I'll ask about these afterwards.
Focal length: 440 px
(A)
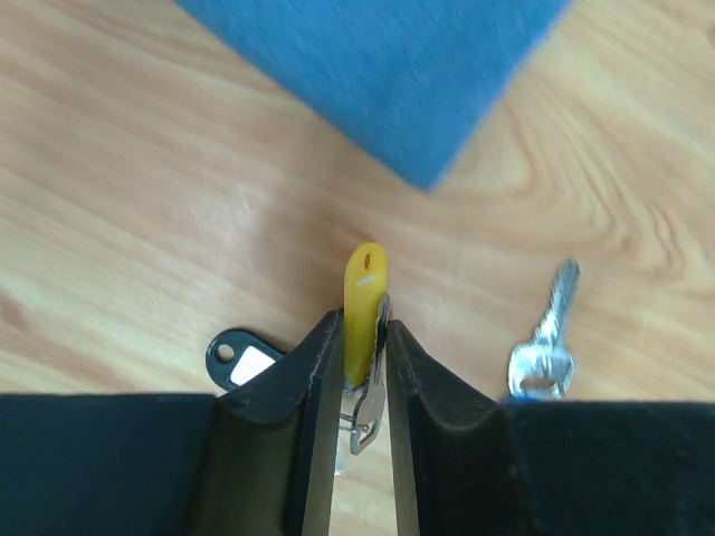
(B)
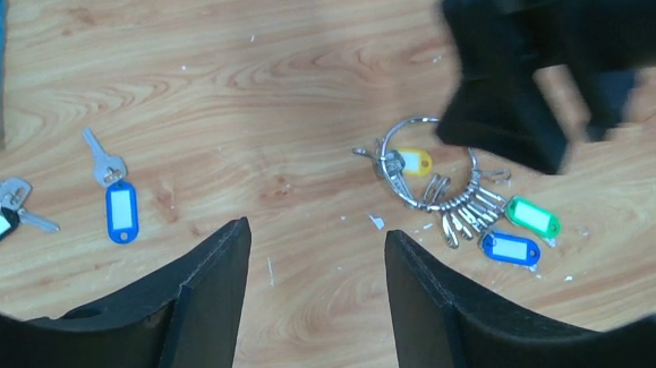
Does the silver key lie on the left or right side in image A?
right
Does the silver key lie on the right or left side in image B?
left
